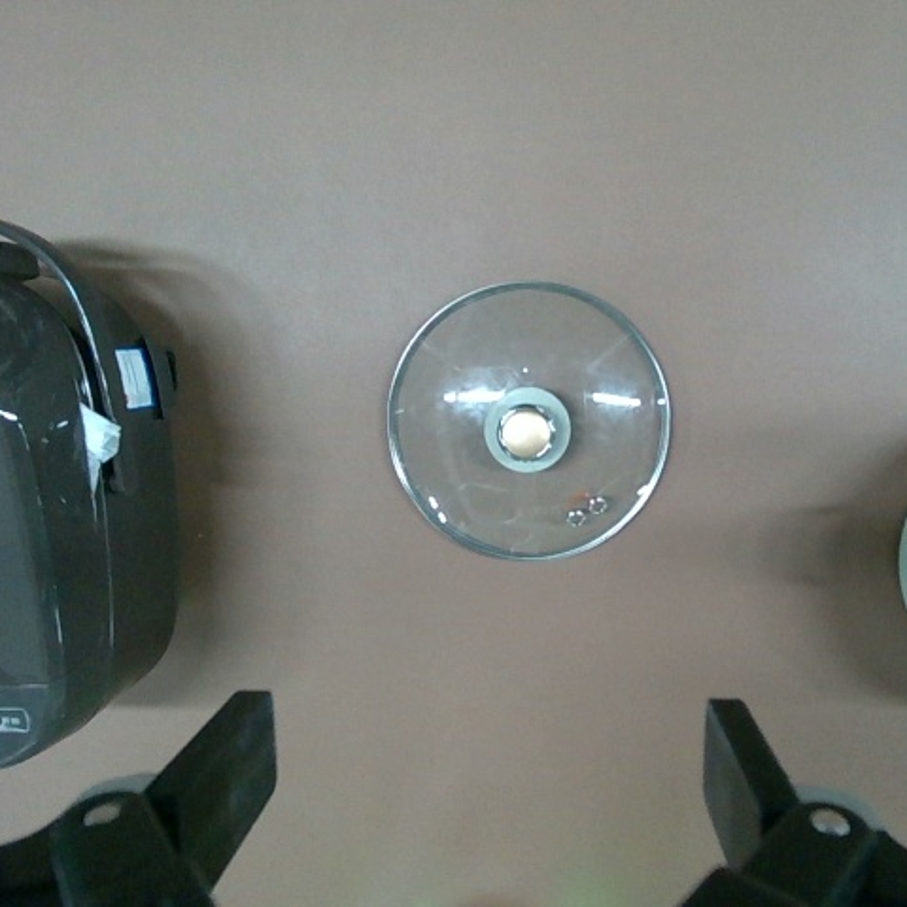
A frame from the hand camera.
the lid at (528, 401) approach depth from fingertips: 0.441 metres
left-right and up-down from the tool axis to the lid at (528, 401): right by 0.002 metres; up by 0.073 metres
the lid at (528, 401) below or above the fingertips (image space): above
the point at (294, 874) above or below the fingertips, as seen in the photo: below
